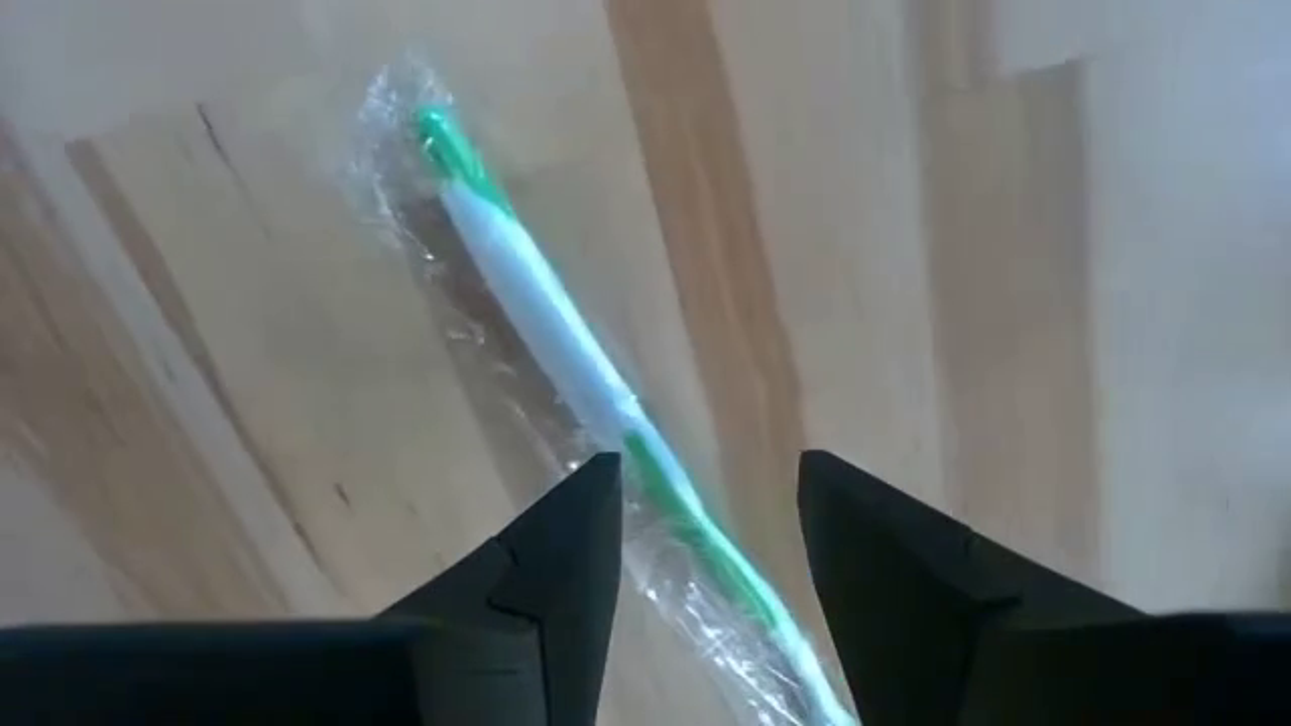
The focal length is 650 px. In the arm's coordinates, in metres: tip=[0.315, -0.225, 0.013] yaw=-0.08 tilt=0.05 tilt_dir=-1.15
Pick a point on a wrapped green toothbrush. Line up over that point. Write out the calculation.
Wrapped green toothbrush: at (585, 394)
Going straight down, the gripper lands at: (710, 416)
Offset right in the picture ≈ -0.024 m
Offset up in the picture ≈ 0.005 m
Picture right, in the arm's axes = (cos(yaw), sin(yaw)) = (cos(-0.08), sin(-0.08)) = (0.997, -0.080)
Picture up, in the arm's axes = (-sin(yaw), cos(yaw)) = (0.080, 0.997)
Move = offset right · picture right + offset up · picture up = -0.024 · (0.997, -0.080) + 0.005 · (0.080, 0.997) = (-0.024, 0.007) m
New position = tip + move = (0.315, -0.225) + (-0.024, 0.007) = (0.291, -0.218) m
Distance to move = √((-0.024)² + 0.007²) = 0.025 m
Lined up already (within 0.02 m)? 0.025 ≥ 0.02, so no
